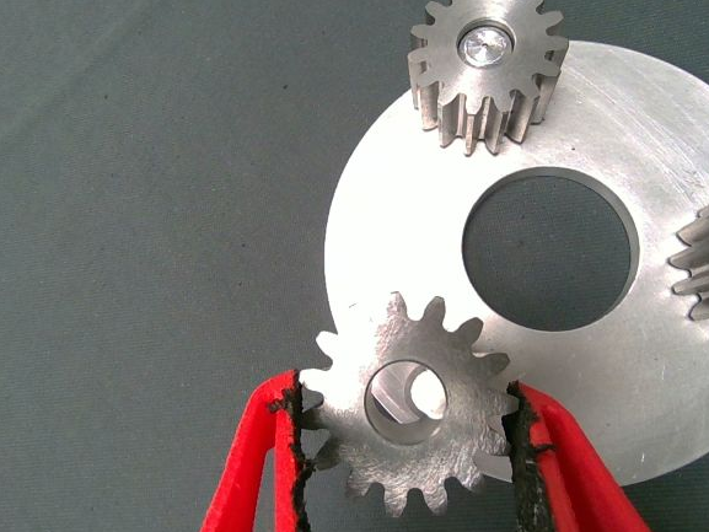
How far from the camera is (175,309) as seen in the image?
16.4cm

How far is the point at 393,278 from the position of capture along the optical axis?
5.77 inches

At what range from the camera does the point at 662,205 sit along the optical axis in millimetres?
137

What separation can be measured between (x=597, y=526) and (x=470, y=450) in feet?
0.071

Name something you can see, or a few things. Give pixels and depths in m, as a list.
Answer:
- silver toothed planetary gear (408, 404): 0.127 m
- flat round silver plate (676, 382): 0.127 m

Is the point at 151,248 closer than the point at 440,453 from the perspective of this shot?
No

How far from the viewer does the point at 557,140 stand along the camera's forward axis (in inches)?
5.76

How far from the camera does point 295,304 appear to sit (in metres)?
0.157

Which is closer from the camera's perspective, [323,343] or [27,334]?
[323,343]

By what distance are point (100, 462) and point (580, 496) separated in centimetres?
15.2

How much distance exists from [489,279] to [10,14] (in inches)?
8.95

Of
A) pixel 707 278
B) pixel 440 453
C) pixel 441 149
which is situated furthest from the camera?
pixel 441 149

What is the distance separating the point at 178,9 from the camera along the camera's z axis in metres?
0.190

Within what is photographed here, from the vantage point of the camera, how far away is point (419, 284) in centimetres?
14.5

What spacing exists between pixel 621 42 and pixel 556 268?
3.13 inches

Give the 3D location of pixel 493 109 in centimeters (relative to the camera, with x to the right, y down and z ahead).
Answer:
(3.7, -4.2, 12.8)

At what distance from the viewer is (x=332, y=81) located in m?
0.171

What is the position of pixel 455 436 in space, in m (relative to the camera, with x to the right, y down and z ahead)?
(0.017, 0.030, 0.082)
